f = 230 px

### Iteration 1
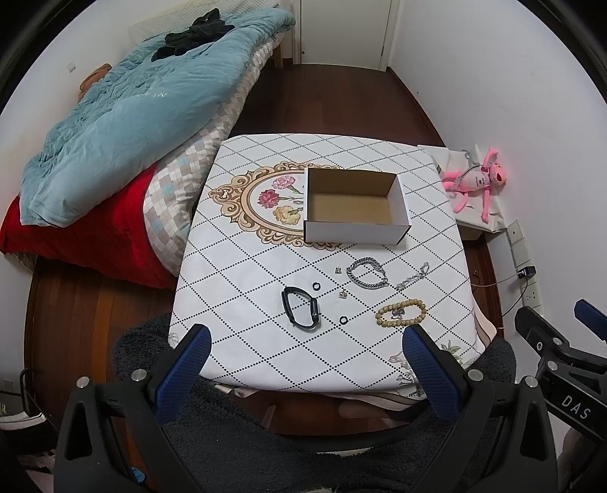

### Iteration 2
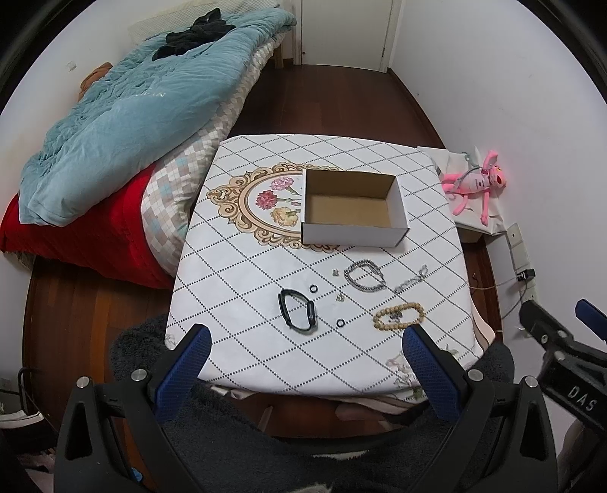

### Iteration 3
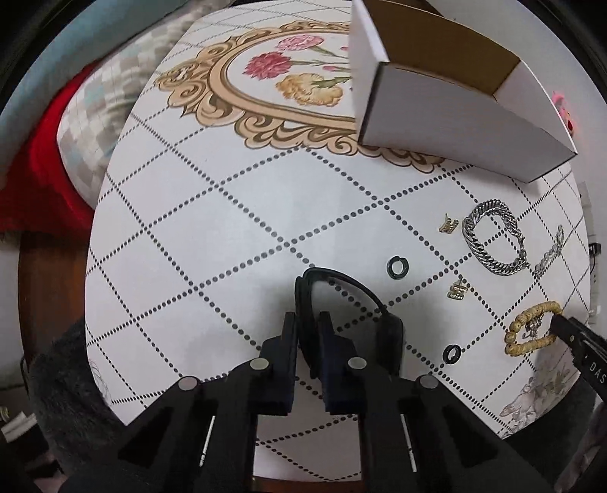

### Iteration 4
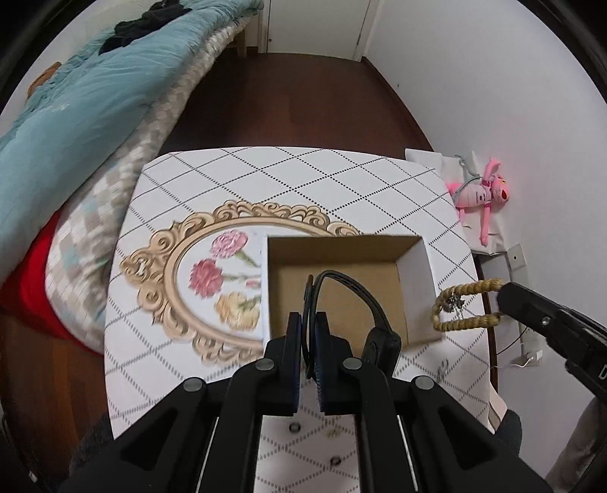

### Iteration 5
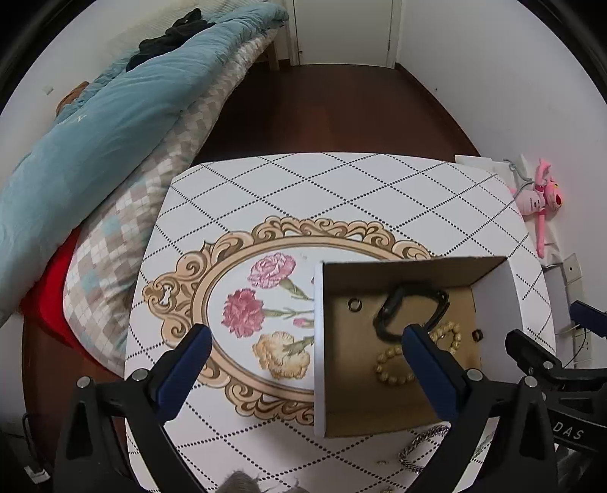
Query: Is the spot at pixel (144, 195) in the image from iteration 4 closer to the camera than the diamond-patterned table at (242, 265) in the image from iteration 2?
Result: Yes
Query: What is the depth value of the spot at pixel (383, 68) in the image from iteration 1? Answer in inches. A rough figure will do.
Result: 67
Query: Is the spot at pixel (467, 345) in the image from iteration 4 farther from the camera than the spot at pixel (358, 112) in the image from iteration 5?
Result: No
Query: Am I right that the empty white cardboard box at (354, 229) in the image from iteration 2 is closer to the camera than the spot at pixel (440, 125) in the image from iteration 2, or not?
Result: Yes
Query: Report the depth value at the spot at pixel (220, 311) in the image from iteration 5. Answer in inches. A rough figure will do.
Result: 9
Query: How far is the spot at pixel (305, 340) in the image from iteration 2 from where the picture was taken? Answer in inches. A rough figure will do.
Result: 14
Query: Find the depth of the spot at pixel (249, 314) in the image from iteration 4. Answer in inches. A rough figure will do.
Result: 10
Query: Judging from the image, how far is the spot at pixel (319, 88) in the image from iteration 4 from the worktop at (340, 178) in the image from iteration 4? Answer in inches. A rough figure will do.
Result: 52
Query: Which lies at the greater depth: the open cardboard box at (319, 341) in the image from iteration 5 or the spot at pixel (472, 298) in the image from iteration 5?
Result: spot at pixel (472, 298) in the image from iteration 5
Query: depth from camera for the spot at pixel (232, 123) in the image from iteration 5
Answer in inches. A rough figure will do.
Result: 44
